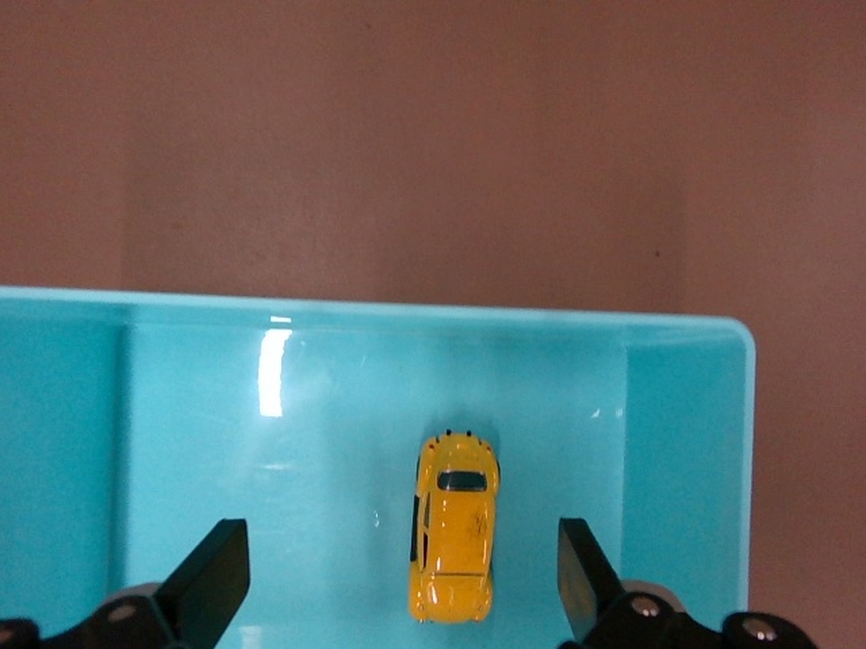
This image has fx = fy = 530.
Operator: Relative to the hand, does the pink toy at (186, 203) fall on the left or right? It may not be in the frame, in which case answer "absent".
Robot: absent
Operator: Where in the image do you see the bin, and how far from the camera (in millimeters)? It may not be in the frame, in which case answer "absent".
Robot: (190, 406), 281 millimeters
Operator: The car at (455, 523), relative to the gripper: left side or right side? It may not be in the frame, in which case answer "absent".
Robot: right
